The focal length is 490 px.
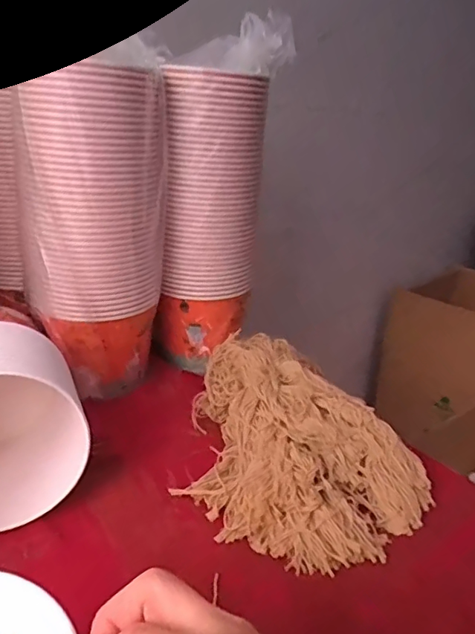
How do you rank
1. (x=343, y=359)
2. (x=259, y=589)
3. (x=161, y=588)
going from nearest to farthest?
(x=161, y=588) → (x=259, y=589) → (x=343, y=359)

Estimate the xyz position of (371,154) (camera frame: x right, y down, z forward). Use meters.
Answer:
(0.410, -0.498, 1.489)

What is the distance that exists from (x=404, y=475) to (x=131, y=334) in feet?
1.250

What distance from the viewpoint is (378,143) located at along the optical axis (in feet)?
4.860

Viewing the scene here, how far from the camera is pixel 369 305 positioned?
1725mm

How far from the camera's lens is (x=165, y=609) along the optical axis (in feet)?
0.761

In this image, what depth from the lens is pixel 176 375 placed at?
0.773 metres

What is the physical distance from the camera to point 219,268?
2.309 ft

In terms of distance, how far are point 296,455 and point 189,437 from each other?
168 mm

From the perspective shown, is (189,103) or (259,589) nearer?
(259,589)

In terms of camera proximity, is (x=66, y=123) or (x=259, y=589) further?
(x=66, y=123)

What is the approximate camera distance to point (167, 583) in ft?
0.784

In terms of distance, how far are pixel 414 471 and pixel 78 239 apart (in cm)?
47.1

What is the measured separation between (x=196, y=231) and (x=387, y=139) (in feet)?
3.295

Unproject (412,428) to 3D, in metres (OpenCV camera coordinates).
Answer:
(0.641, 0.408, 1.778)

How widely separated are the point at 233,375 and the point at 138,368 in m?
0.151

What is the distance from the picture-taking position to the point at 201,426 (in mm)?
647

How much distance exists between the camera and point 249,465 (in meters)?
0.526

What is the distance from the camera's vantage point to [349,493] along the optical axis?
53.1 centimetres

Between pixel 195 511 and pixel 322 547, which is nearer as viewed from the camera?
pixel 322 547

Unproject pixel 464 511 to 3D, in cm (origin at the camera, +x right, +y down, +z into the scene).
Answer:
(24.6, 21.1, 52.7)

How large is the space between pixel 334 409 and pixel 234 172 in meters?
0.337

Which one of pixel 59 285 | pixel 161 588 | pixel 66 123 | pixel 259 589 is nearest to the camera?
pixel 161 588
